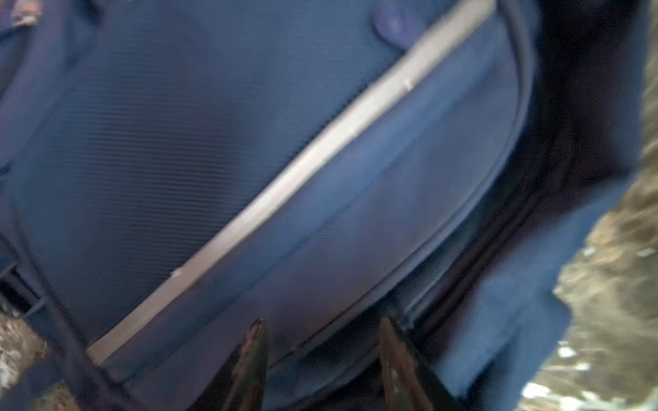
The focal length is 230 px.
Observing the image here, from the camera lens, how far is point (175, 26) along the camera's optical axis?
0.311 feet

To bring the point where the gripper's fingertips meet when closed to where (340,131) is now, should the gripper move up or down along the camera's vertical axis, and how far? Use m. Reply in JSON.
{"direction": "up", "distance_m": 0.075}

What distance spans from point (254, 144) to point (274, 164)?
0.44 inches

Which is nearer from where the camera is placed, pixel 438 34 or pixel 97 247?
pixel 438 34

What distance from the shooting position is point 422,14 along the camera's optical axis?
8.4cm

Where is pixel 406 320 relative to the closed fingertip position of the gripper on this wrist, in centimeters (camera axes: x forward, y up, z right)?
(1.4, -0.3, 3.9)

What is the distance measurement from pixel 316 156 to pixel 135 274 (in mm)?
102

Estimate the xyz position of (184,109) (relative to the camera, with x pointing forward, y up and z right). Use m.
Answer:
(0.097, 0.036, -0.059)

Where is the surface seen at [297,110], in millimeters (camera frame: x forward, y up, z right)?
(90, 33, -10)

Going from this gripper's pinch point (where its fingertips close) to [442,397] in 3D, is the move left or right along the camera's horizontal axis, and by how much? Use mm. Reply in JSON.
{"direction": "right", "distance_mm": 30}

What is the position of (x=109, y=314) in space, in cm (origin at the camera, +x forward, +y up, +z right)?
(11.3, -5.3, -10.5)

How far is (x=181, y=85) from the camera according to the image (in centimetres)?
9.7

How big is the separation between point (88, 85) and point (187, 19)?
5.3 centimetres

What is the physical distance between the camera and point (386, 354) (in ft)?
0.281

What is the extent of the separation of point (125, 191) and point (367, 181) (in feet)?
0.354

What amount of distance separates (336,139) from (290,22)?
0.046 m

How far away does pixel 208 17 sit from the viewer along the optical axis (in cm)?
9.3

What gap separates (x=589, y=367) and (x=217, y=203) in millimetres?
219

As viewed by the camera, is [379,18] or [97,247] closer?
[379,18]

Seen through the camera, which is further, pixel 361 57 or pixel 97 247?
pixel 97 247

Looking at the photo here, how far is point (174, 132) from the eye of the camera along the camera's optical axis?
99 mm

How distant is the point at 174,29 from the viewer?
0.312ft

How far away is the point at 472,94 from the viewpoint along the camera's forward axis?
86mm

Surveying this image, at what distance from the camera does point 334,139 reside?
0.088 m

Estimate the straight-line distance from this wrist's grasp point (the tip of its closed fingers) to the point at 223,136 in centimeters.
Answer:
8.6
